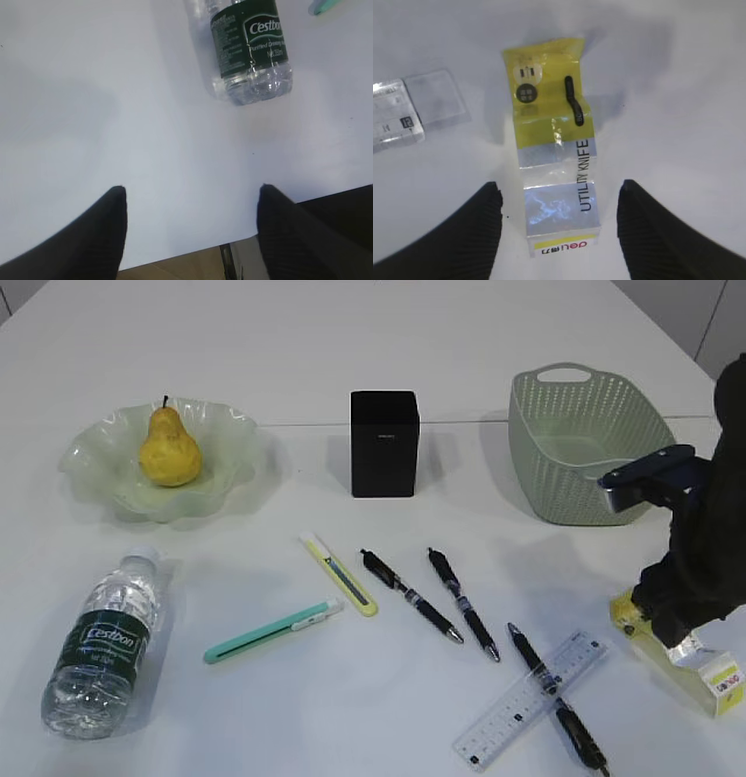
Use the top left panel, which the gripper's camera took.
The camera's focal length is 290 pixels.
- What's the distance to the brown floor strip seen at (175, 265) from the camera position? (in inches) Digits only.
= 13
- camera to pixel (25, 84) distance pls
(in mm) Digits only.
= 297
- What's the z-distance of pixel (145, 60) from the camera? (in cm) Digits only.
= 29
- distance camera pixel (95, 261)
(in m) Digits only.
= 0.09
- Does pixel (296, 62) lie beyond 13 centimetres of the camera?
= yes
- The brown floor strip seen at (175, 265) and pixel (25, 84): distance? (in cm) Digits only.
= 25
